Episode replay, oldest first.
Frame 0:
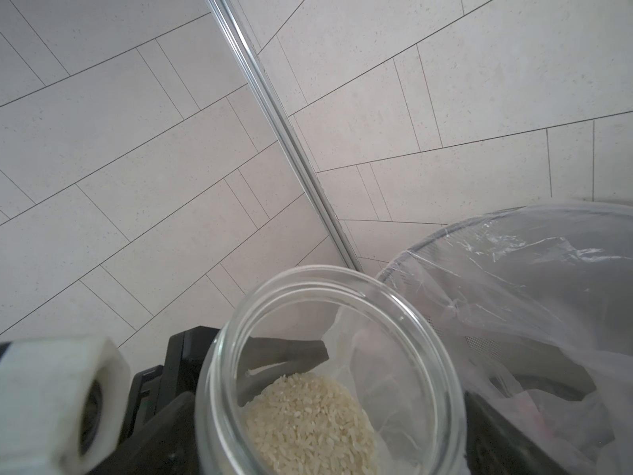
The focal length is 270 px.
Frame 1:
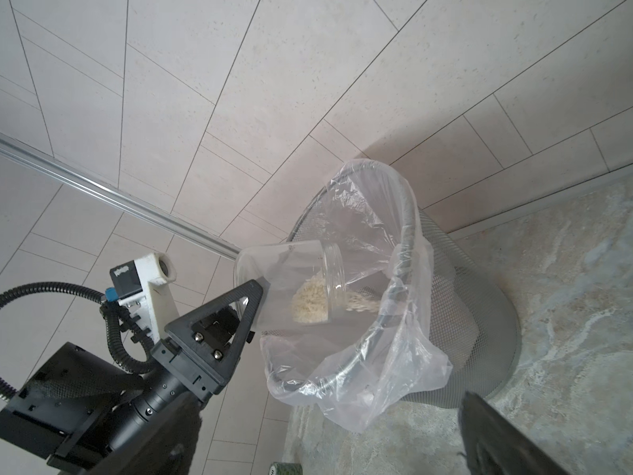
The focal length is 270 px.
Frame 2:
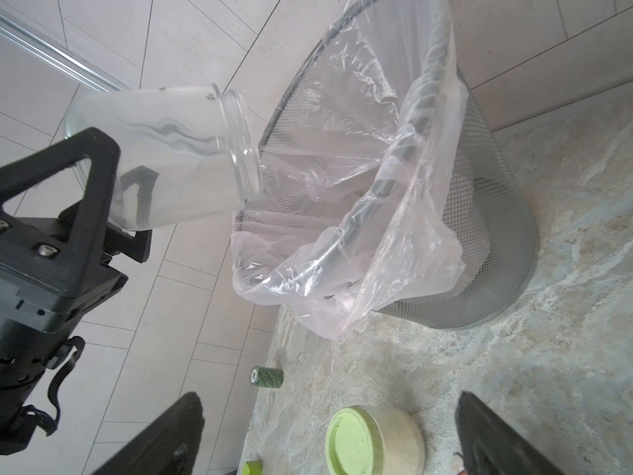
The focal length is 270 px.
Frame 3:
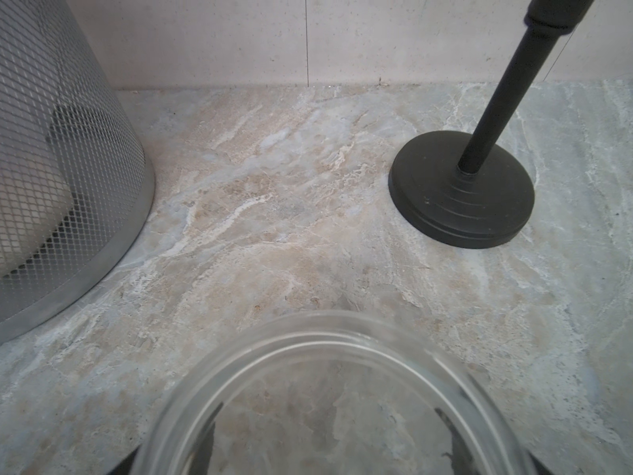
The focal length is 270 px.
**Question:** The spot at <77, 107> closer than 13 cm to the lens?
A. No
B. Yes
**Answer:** A

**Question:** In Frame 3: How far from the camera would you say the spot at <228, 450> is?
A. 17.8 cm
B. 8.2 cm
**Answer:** B

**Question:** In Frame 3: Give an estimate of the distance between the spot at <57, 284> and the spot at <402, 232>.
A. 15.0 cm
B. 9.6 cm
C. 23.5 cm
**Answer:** C

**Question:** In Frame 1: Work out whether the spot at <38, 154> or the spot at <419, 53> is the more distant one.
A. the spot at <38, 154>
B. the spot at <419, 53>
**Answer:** A

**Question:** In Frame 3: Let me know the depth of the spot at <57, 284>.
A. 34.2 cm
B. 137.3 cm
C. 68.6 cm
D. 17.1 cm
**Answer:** D

